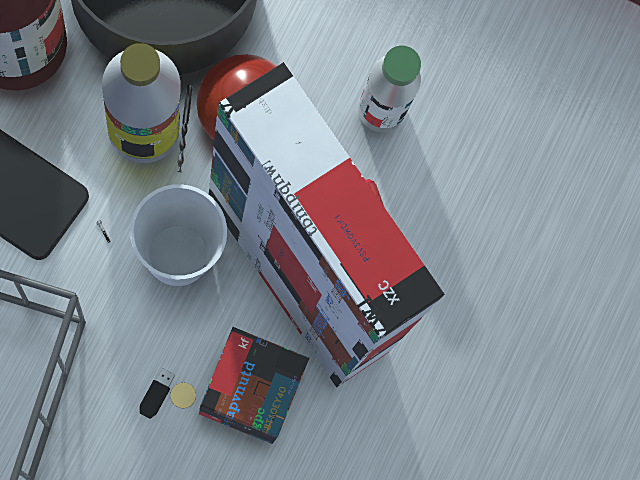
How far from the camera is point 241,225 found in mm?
1377

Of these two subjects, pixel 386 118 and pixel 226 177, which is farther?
pixel 386 118

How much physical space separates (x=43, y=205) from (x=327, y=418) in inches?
11.82

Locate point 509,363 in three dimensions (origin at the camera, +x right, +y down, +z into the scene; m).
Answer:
(0.162, 0.106, 1.447)

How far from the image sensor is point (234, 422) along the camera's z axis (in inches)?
53.78

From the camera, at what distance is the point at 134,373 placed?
4.649ft

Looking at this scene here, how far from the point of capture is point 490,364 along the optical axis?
1.445 m

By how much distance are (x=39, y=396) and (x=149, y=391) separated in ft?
0.488

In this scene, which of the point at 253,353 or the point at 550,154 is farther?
the point at 550,154

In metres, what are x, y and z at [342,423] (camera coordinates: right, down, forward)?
(0.019, 0.155, 1.424)

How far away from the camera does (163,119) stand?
52.66 inches

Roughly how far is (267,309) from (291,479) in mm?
145

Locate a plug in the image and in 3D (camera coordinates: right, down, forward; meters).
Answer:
[156, 394], at (-0.136, 0.129, 1.408)

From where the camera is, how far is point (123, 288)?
1.430 meters

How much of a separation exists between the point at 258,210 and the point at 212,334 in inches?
7.76

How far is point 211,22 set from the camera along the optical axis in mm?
1480

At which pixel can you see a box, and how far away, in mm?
(315, 227), 1150 mm

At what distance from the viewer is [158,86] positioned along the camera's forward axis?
1.301m
